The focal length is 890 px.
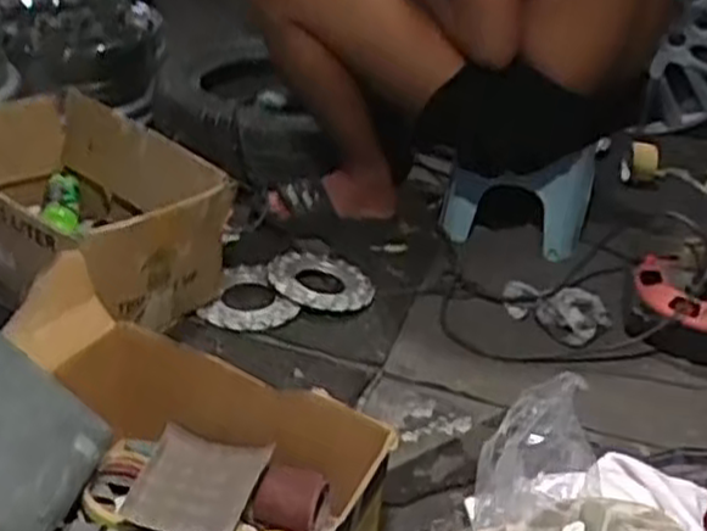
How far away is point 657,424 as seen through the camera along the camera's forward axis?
4.023 feet

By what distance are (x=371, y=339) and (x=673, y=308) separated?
0.43 m

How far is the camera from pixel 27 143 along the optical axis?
1.36 m

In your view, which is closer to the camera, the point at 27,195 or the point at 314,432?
the point at 314,432

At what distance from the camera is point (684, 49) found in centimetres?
169.1

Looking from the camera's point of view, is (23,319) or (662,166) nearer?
(23,319)

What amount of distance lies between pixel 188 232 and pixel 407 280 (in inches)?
15.22

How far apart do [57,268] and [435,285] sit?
0.64 meters

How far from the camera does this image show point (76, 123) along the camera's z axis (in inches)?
55.17

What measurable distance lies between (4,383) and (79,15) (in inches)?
51.98

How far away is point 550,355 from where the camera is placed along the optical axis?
4.130 feet

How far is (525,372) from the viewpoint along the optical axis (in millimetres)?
1234

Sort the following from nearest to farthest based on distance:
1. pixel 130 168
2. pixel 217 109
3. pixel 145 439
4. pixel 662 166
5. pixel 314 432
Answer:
pixel 314 432
pixel 145 439
pixel 130 168
pixel 217 109
pixel 662 166

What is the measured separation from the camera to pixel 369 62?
1496mm

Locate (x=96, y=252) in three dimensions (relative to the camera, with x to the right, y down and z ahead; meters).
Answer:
(-0.315, -0.016, 1.091)

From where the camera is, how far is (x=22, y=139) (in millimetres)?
1360

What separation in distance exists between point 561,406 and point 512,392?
0.52 meters

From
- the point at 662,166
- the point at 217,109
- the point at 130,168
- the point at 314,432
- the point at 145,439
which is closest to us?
the point at 314,432

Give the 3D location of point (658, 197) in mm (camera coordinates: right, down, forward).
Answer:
(605, -134, 1749)

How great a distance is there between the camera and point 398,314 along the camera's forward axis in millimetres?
1329

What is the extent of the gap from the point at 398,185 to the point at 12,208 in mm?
696

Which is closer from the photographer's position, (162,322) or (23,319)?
(23,319)

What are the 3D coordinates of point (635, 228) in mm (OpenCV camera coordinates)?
(470, -62, 1472)
